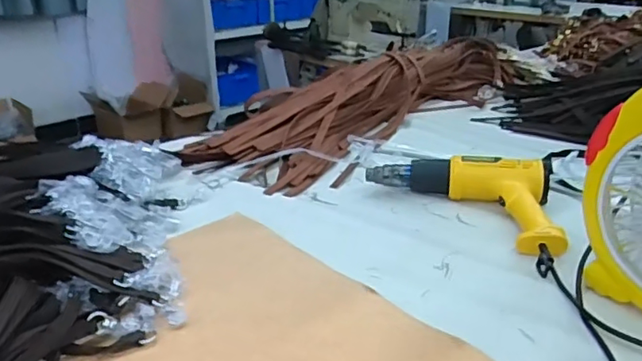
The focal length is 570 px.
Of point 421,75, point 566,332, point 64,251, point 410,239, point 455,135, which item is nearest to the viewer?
point 566,332

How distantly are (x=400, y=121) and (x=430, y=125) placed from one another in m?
0.064

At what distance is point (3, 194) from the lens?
76.7 centimetres

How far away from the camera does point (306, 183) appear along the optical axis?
37.94 inches

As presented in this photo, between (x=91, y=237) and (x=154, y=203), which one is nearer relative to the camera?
(x=91, y=237)

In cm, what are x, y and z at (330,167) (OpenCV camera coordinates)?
(1.8, -2.4, 102.4)

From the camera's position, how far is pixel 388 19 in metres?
2.075

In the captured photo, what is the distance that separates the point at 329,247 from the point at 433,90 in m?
0.751

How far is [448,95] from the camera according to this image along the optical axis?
4.602ft

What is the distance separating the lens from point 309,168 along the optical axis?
3.302 ft

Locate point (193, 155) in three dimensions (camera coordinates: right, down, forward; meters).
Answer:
(-0.239, -0.047, 1.068)

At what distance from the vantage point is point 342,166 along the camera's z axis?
40.14 inches

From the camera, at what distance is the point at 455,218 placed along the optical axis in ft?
2.771

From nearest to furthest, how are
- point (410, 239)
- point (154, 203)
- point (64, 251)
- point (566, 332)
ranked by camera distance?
point (566, 332), point (64, 251), point (410, 239), point (154, 203)

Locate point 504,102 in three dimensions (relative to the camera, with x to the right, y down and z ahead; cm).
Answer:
(44.7, -19.1, 138.8)

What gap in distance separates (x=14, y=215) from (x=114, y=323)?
0.204m

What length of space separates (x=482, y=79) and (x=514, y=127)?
280mm

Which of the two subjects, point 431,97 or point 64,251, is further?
point 431,97

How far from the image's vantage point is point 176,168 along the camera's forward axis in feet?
3.263

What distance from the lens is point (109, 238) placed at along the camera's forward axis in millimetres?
700

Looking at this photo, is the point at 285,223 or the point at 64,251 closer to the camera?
the point at 64,251

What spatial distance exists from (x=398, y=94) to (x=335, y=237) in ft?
1.828

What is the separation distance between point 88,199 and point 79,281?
14.1 cm
